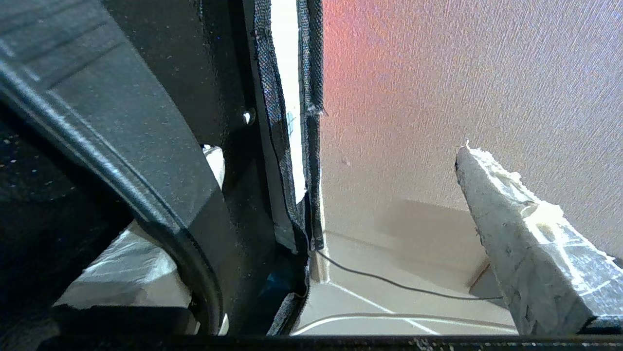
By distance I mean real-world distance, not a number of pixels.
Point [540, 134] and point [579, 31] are 0.085 m apart.
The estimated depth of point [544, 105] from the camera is 0.242 m.
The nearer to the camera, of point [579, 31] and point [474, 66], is point [579, 31].
